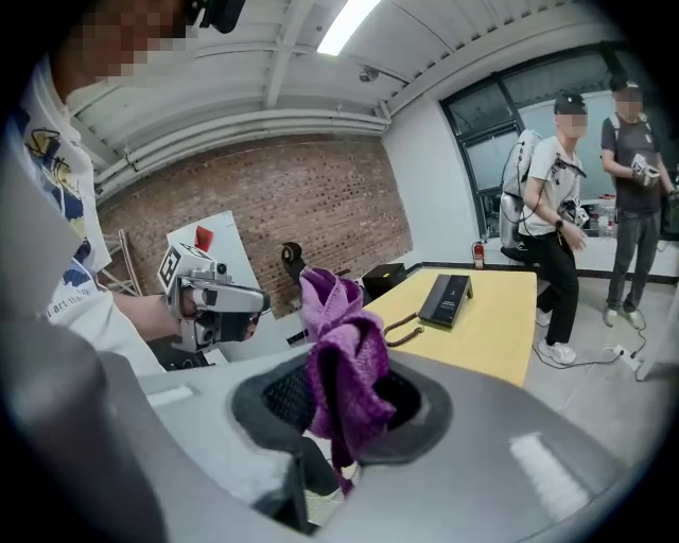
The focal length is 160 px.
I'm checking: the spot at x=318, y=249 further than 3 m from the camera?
No.
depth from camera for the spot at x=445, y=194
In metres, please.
1.86 m.
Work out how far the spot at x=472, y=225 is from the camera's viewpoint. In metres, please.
1.71 m.
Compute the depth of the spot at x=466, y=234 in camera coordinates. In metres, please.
1.83 m.
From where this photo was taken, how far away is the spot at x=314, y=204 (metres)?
1.80 m.
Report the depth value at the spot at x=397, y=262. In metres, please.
2.50 m.
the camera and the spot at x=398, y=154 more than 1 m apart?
Yes.
